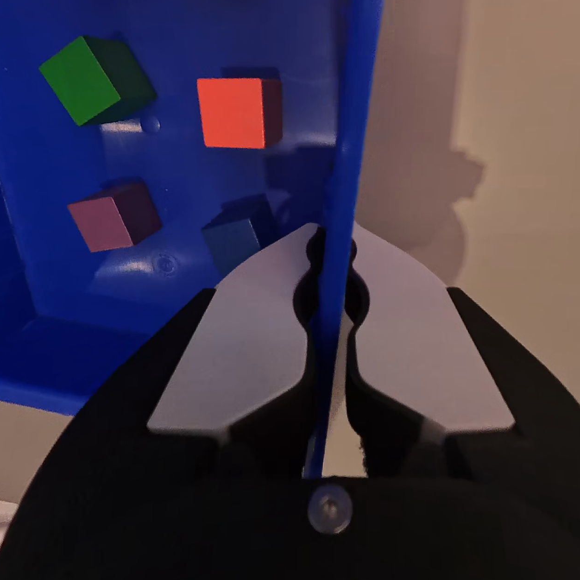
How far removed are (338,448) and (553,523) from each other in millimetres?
232

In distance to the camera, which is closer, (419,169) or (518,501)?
(518,501)

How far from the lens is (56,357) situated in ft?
0.769

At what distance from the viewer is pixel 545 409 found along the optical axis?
0.065m

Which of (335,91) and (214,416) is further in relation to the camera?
(335,91)

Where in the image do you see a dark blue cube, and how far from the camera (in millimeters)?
(230, 238), 167 millimeters

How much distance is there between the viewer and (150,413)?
0.073m

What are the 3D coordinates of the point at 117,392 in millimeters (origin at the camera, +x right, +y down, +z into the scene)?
(-31, 18, 78)

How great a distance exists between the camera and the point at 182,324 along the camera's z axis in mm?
91

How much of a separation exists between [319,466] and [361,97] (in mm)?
104

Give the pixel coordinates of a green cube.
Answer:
(81, 79)

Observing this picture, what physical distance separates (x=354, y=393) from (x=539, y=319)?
15.7 cm

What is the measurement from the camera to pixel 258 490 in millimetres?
57

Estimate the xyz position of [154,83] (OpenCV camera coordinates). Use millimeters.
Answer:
(-59, -93, 165)

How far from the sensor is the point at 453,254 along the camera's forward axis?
17.4 cm

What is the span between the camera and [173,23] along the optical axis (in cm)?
15.0

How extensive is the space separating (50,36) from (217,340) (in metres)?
0.171

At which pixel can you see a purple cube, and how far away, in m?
[100, 222], 0.182 m

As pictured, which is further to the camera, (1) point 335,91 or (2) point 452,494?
(1) point 335,91

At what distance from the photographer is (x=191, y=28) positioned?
0.489 feet

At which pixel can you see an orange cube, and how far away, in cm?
(233,111), 13.8 cm
